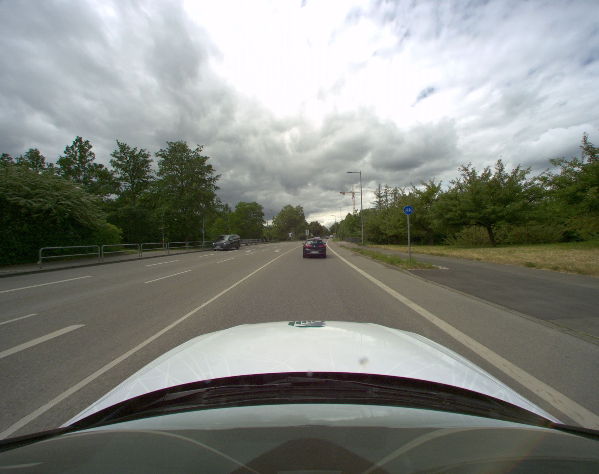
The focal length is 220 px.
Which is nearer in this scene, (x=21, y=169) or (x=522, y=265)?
(x=522, y=265)

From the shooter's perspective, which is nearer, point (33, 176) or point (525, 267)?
point (525, 267)

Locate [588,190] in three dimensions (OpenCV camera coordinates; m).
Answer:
(11.49, -1.81, 9.03)

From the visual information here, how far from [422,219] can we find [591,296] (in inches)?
784

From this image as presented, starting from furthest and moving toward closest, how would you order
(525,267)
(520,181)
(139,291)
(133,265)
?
(520,181)
(133,265)
(525,267)
(139,291)

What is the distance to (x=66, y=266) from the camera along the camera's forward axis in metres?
11.4

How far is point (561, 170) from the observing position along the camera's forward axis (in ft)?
35.0

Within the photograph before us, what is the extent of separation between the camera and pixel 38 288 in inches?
270

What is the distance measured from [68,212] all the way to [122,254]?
5.26m

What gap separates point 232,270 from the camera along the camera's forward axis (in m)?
10.3

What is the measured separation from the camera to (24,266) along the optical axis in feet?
38.4

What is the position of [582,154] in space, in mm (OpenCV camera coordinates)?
(12876, -3688, 10366)

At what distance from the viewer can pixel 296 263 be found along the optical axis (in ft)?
41.8

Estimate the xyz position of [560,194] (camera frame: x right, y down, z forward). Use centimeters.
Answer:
(1213, -191, 1060)

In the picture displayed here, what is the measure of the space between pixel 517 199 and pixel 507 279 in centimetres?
1157

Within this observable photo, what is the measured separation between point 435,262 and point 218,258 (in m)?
13.3

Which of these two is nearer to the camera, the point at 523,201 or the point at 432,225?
the point at 523,201

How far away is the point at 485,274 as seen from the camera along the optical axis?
7.63m

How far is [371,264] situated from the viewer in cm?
1178

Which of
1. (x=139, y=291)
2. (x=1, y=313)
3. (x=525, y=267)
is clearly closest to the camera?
(x=1, y=313)

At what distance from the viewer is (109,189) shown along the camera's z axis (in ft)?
102

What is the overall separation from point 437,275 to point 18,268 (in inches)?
761

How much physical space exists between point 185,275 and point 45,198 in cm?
1247
